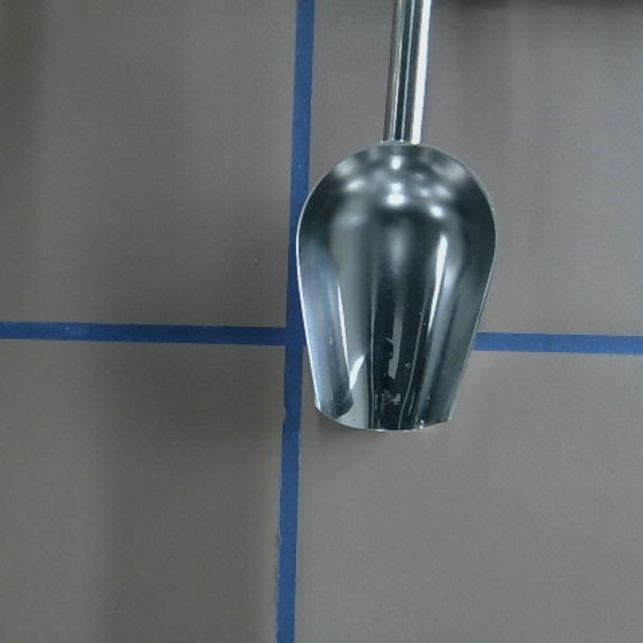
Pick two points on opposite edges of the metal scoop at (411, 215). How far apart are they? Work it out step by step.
Actual size ≈ 9.1 cm
Edges: (302, 215), (492, 215)
Apparent size = 492 - 302 = 190 px
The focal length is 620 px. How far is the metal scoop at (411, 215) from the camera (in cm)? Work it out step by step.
Depth = focal length × actual size / apparent size = 620 × 9.1 / 190 = 29.7 cm
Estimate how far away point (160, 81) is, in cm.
35.0
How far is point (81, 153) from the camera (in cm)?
35.0
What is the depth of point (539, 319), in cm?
33.9
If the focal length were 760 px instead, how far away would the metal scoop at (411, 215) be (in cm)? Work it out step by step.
Depth = focal length × actual size / apparent size = 760 × 9.1 / 190 = 36.4 cm
